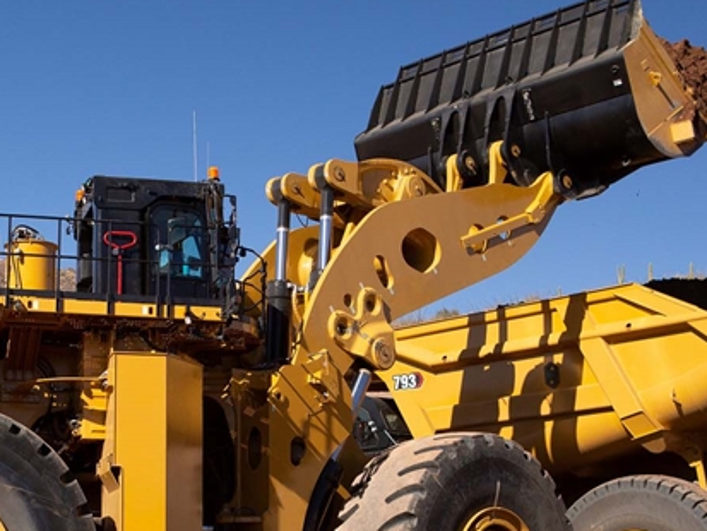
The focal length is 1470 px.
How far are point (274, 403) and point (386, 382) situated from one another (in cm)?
152

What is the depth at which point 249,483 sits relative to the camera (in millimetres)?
11220

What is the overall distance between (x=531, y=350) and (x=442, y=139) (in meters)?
2.18

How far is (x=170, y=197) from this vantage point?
38.8 ft

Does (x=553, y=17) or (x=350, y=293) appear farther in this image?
(x=553, y=17)

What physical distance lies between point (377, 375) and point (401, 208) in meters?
1.43

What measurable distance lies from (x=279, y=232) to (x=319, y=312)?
1.18m

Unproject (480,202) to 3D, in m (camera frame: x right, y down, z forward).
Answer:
(1.10, -0.54, 13.26)

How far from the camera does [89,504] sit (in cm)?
1012

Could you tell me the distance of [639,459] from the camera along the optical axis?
46.9 ft

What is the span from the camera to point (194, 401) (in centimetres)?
1046

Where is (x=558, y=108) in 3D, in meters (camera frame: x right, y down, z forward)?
(1.83, -1.40, 13.71)

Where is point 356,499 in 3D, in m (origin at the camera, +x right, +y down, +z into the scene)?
(0.02, 1.71, 10.73)

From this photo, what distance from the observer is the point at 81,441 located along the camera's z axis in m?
10.7

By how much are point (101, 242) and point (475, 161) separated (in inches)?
159

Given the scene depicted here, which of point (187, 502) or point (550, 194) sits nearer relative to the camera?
point (187, 502)

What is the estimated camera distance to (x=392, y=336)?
1184cm

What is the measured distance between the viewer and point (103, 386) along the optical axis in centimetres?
1044

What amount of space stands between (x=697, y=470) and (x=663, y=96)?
329 centimetres

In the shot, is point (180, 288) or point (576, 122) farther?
point (576, 122)

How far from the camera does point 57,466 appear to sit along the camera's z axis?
32.0 feet
